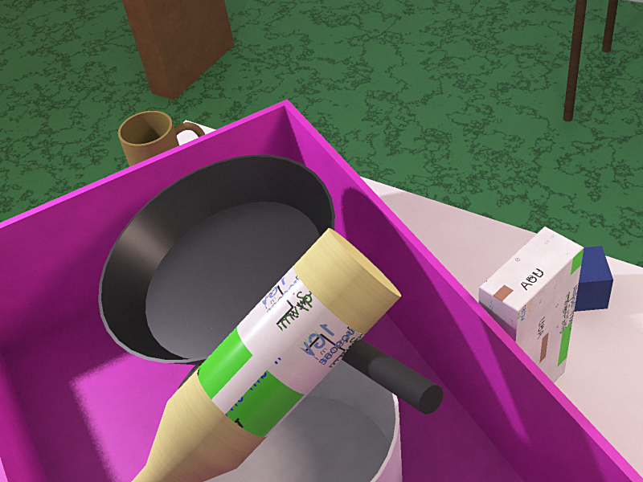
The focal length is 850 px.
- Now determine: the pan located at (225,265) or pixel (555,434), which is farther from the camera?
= pan located at (225,265)
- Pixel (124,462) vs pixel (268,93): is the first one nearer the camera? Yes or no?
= yes
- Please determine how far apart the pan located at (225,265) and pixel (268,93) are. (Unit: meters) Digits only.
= 2.06
